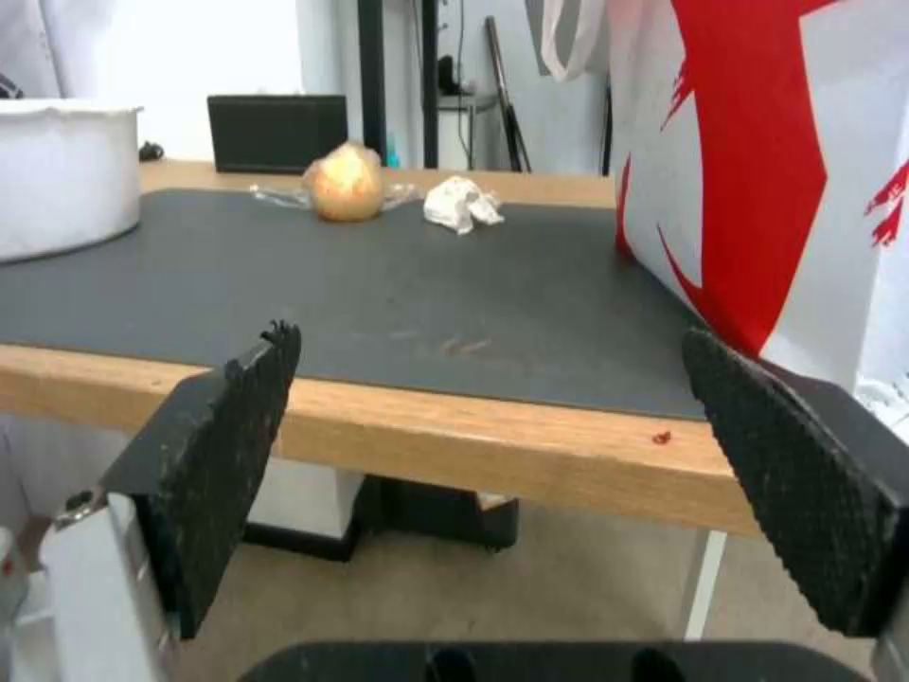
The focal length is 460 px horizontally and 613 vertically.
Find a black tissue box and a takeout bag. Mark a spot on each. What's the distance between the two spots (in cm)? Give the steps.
Black tissue box: at (277, 132), depth ≈ 76.8 cm
Takeout bag: at (767, 161), depth ≈ 19.2 cm
Offset in the image plane ≈ 47.3 cm
Depth offset = 76.8 - 19.2 = 57.6 cm
Total distance = sqrt(offset in the image plane^2 + depth offset^2) = sqrt(47.3^2 + 57.6^2) = 74.5 cm
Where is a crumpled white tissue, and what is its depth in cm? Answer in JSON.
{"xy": [459, 204], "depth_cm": 49.0}
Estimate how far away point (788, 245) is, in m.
0.191
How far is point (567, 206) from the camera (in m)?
0.580
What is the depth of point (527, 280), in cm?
36.4
